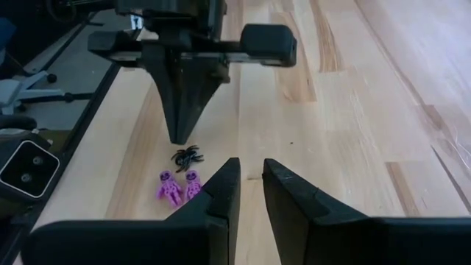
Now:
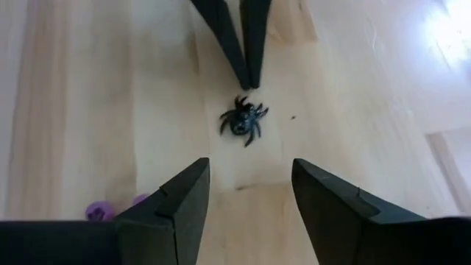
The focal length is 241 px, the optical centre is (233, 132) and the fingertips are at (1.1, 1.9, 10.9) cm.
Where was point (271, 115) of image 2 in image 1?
[277, 141]
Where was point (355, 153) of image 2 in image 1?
[331, 168]
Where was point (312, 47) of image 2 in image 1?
[311, 104]
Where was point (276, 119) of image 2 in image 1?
[280, 143]
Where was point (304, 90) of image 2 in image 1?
[301, 128]
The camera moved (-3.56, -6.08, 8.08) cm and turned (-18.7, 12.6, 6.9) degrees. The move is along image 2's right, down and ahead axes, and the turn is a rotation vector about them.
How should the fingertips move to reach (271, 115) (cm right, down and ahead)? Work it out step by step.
Same point in image 1: (277, 141)
Lens distortion: small
With the camera's turn undone = (277, 141) rotated by (18.7, -12.6, -6.9) degrees = (220, 58)
Parallax in y = 58 - 115 = -57 px
Pixels from centre = 58 - 132 = -74 px
Depth = (focal length × move down - pixels from centre × move ahead) / parallax = (241 × (-6.08) - (-74) × 8.08) / (-57) = (-1465.28 - (-597.92)) / (-57) = -867.36 / (-57) = 15.2 cm
Right of the camera = (x - centre x) × depth / focal length = (271 - 233) × 15.2 / 241 = 2.4 cm
Down from the camera = (y - centre y) × depth / focal length = (115 - 132) × 15.2 / 241 = -1.1 cm
Offset = (right, down, depth) - fingertips = (2.4, -1.1, 15.2) - (1.1, 1.9, 10.9) = (1.3, -3.0, 4.3) cm
Between the fingers? no
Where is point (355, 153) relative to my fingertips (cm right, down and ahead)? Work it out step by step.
Same point in image 1: (331, 168)
Lens distortion: small
With the camera's turn undone = (331, 168) rotated by (18.7, -12.6, -6.9) degrees = (273, 80)
Parallax in x = 273 - 355 = -82 px
Pixels from centre = 273 - 233 = 40 px
Depth = (focal length × move right - pixels from centre × move ahead) / parallax = (241 × (-3.56) - 40 × 8.08) / (-82) = (-857.96 - 323.2) / (-82) = -1181.16 / (-82) = 14.4 cm
Right of the camera = (x - centre x) × depth / focal length = (355 - 233) × 14.4 / 241 = 7.3 cm
Down from the camera = (y - centre y) × depth / focal length = (153 - 132) × 14.4 / 241 = 1.3 cm
Offset = (right, down, depth) - fingertips = (7.3, 1.3, 14.4) - (1.1, 1.9, 10.9) = (6.2, -0.6, 3.5) cm
Between the fingers? no
